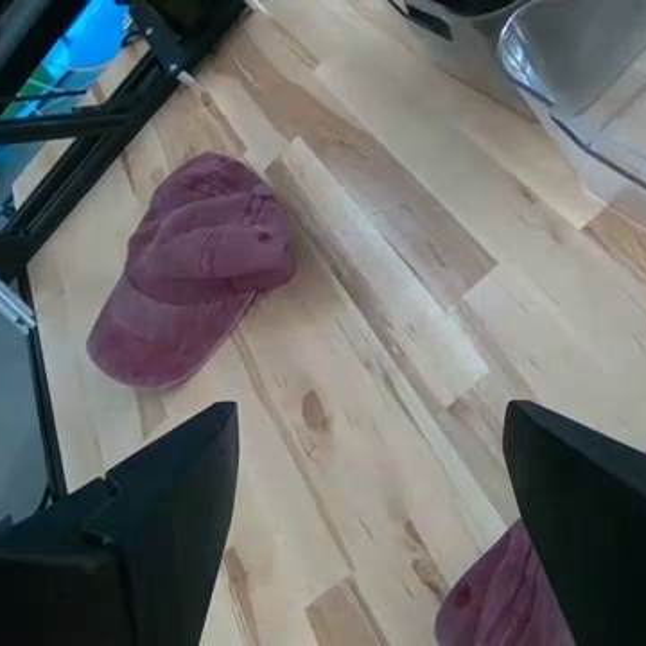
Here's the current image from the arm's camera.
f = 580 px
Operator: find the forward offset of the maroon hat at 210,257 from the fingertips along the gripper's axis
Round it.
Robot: 31 centimeters
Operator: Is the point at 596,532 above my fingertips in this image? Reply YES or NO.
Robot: NO
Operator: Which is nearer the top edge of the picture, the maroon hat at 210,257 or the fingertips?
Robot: the maroon hat at 210,257
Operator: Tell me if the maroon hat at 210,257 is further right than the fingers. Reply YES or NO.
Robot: NO
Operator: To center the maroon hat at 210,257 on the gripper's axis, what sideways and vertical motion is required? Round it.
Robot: left 9 centimeters / down 5 centimeters
